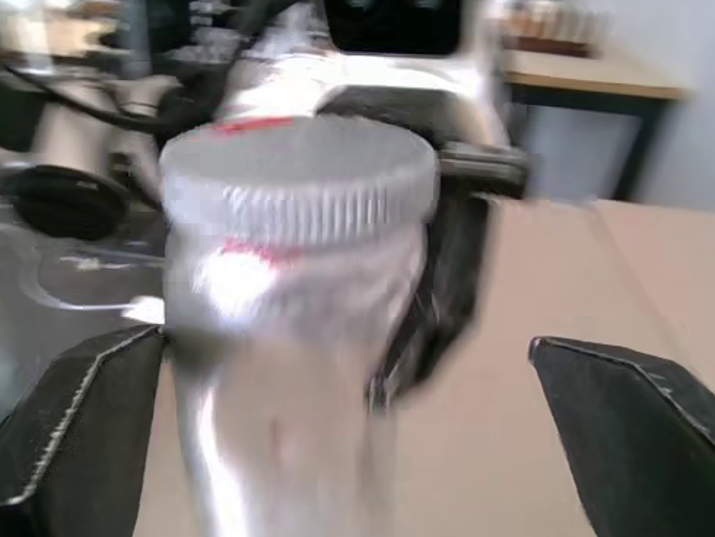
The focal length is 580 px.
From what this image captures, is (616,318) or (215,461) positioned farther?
(616,318)

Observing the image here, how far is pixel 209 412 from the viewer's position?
0.097 metres

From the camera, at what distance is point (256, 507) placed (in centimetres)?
9.7

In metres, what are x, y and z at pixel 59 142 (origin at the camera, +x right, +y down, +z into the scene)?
(-0.143, -0.061, 0.268)

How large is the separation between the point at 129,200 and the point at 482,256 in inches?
8.17

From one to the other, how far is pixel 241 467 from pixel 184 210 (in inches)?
1.76

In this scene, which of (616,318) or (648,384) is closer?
(648,384)

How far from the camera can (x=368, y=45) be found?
15.4 centimetres

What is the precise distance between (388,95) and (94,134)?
0.599ft

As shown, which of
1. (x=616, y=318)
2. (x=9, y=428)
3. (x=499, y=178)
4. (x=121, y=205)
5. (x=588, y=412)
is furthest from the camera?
(x=616, y=318)

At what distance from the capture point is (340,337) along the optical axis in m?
0.098

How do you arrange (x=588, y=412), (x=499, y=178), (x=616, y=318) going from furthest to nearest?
(x=616, y=318), (x=499, y=178), (x=588, y=412)

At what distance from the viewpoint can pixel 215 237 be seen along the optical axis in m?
0.088

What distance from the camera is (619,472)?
0.255 feet

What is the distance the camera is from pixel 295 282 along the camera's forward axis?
0.090m

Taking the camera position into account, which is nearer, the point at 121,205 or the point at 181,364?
the point at 181,364

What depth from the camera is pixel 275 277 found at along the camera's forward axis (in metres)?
0.088

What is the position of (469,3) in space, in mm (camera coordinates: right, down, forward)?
(26, -63, 142)

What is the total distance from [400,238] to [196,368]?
0.041m

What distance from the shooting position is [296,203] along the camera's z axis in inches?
3.33

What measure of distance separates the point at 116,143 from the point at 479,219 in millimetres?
209

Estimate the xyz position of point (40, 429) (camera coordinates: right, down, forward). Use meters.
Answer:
(-0.035, 0.018, 0.061)
